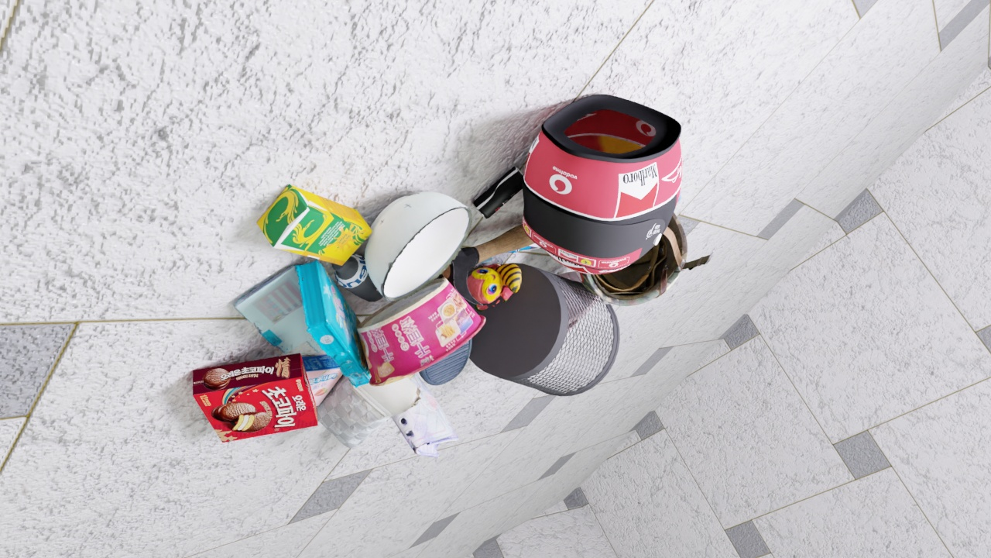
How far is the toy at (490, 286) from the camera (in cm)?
113.5
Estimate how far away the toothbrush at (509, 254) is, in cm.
118.0
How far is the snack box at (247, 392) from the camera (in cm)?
96.0
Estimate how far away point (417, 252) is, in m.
0.857
